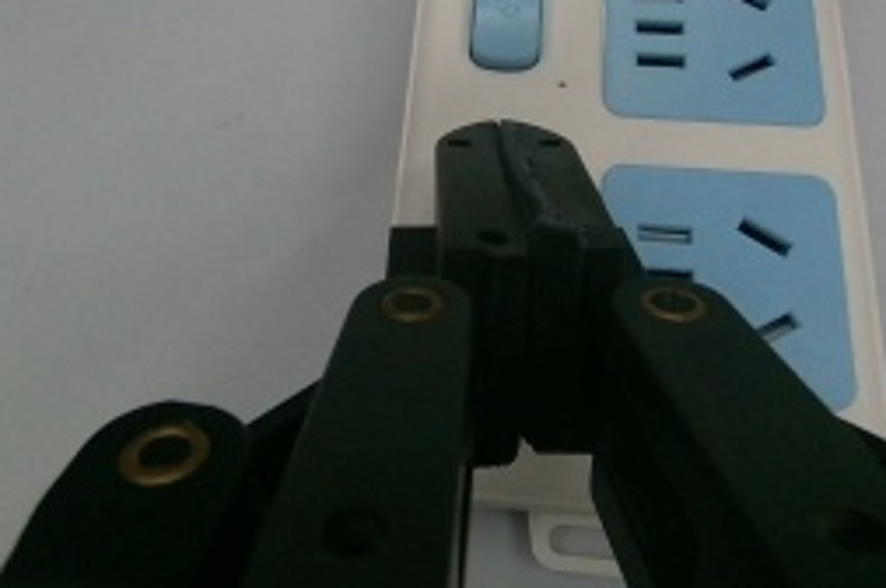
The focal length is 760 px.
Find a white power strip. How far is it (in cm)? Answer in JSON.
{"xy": [450, 61], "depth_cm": 12.5}
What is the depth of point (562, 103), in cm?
12.0
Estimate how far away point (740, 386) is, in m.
0.063
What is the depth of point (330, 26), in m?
0.162
